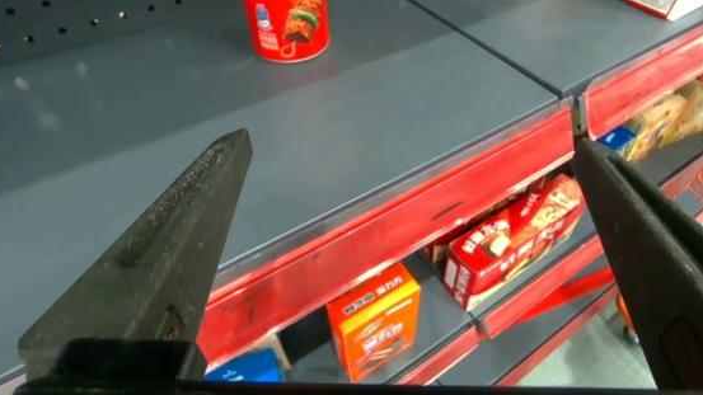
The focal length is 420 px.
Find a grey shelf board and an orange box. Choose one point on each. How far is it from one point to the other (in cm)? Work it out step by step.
Grey shelf board: at (97, 116), depth ≈ 31.1 cm
Orange box: at (374, 313), depth ≈ 46.9 cm
Gap in the image plane ≈ 28.7 cm
Depth gap = 46.9 − 31.1 = 15.8 cm
Distance = √(gap in the image plane² + depth gap²) = √(28.7² + 15.8²) = 32.8 cm
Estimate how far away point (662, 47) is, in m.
0.363
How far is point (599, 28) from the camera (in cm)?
39.0
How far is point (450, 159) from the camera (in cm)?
27.5
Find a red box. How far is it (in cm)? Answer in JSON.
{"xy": [512, 238], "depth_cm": 61.3}
